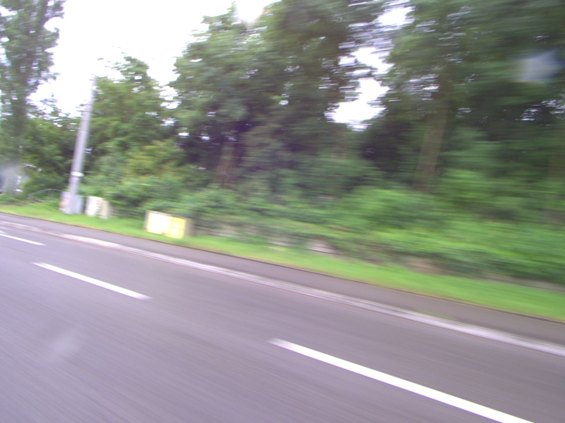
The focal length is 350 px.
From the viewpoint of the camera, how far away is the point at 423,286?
30.9 feet

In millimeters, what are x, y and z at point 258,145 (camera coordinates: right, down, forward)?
(-1196, -3142, 17195)

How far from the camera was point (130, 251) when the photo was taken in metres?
10.4

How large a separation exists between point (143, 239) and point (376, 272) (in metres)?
9.16

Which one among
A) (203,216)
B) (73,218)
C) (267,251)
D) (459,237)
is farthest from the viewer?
(73,218)

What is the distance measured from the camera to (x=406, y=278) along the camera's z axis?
9.93 metres

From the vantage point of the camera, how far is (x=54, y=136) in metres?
29.5

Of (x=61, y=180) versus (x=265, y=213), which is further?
(x=61, y=180)

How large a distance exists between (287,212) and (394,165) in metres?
8.32

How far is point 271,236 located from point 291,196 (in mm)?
2571

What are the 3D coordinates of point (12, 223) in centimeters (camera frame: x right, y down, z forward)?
(-1183, 51, 1459)

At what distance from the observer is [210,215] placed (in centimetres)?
1551

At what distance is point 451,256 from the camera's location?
1042cm

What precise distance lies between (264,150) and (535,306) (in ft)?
41.0

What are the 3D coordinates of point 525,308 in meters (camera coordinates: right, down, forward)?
(5.51, 2.14, 8.21)

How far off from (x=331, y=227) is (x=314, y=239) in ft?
2.80

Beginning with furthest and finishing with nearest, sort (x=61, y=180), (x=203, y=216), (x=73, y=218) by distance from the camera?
(x=61, y=180), (x=73, y=218), (x=203, y=216)

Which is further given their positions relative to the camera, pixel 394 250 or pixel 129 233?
pixel 129 233

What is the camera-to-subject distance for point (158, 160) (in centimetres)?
2388

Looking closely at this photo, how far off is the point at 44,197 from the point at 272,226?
922 inches

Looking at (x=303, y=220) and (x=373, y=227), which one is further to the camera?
(x=303, y=220)

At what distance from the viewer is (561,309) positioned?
8100mm

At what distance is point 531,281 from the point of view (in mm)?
9821
